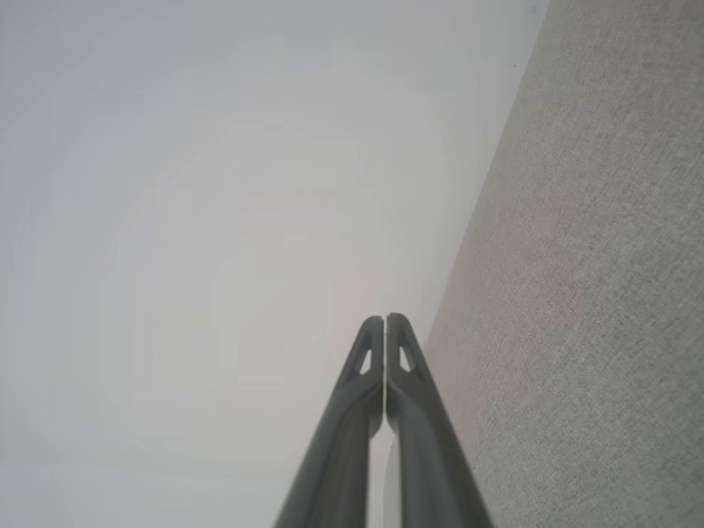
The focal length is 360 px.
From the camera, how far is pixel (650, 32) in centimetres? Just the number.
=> 16.9
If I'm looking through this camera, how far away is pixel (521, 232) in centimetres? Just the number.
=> 27.0
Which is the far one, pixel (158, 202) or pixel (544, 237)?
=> pixel (158, 202)
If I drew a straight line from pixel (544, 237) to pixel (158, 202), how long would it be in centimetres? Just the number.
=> 51.1
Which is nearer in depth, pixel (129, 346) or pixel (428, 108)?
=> pixel (428, 108)
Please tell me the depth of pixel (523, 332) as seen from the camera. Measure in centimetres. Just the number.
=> 24.5
